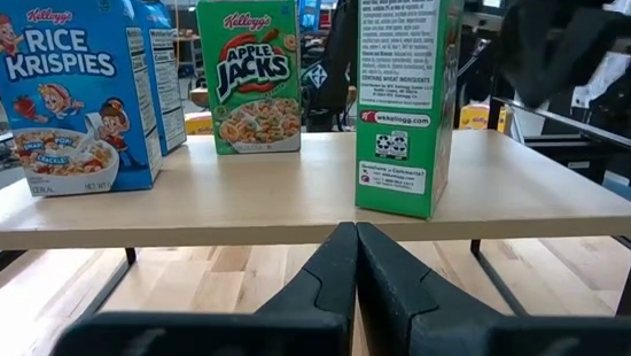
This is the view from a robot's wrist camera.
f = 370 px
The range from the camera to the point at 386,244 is 0.09 metres.
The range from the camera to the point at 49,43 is 0.21 metres.
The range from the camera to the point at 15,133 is 0.22 metres.
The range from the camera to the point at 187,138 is 0.36 metres.
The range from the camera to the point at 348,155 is 0.31 metres.
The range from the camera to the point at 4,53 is 0.21 metres.
